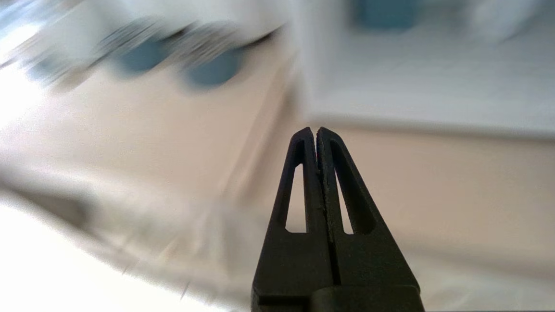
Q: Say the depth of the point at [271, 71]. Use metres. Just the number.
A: 0.543
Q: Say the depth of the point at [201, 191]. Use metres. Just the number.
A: 0.415
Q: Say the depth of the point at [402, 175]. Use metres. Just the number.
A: 0.354
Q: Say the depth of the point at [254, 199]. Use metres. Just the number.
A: 0.386
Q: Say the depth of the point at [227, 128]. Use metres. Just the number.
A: 0.482
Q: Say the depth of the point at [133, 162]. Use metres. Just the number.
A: 0.488
